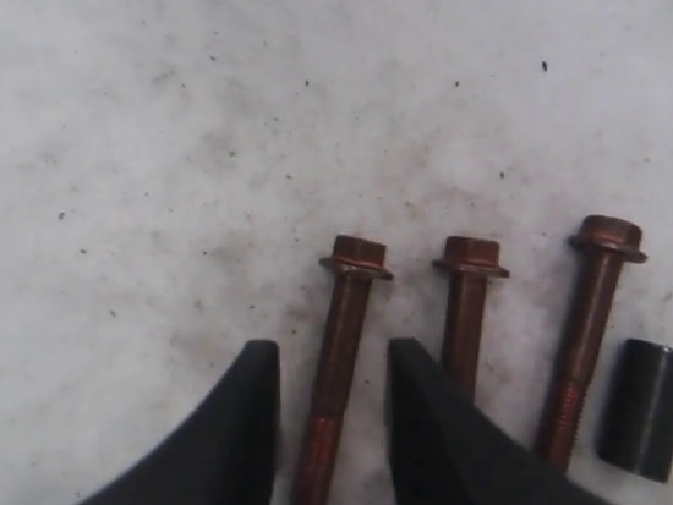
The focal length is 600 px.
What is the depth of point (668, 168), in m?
0.180
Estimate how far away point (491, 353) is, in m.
0.169
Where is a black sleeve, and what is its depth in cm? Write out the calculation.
Position in the image: (647, 410)
Opposite edges: (629, 471), (660, 345)
Span in the image = √((660 − 629)² + (471 − 345)²) = 130 px
True span ≈ 3.3 cm
Distance = focal length × true span / span in the image = 600 × 3.3 / 130 = 15.2 cm
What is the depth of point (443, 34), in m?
0.177
